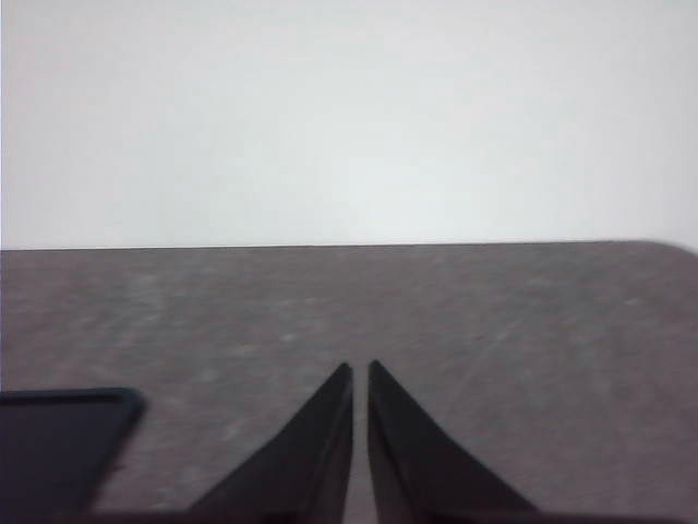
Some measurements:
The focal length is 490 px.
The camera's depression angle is 21 degrees.
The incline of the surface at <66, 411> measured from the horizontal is 1 degree.
